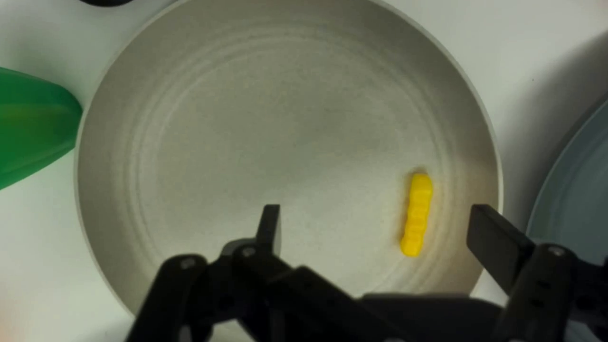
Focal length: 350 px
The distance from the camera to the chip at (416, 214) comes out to 218 mm.
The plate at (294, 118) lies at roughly 221 mm from the camera.
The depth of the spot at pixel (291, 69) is 214 mm.
